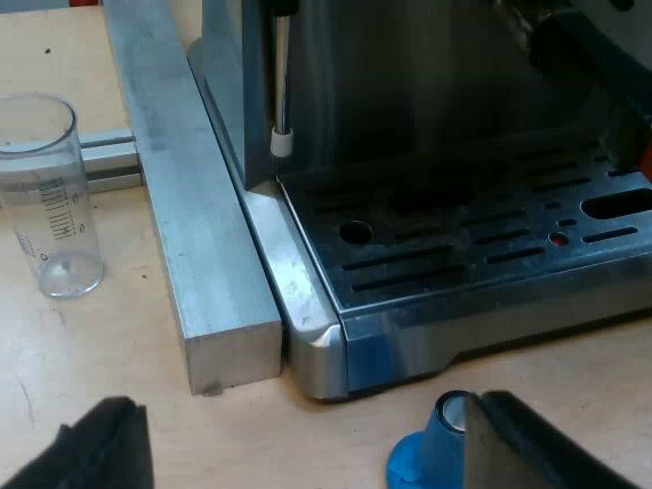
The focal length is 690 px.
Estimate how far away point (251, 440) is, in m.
0.367
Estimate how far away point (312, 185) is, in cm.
41.8
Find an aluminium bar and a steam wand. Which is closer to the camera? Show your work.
Aluminium bar: pixel (190, 217), depth ≈ 40.5 cm
Steam wand: pixel (282, 80), depth ≈ 36.4 cm
Compare the depths: 36.4 < 40.5
Answer: steam wand
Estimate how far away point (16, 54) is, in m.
0.603
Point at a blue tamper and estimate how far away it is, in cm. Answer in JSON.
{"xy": [432, 474], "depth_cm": 32.5}
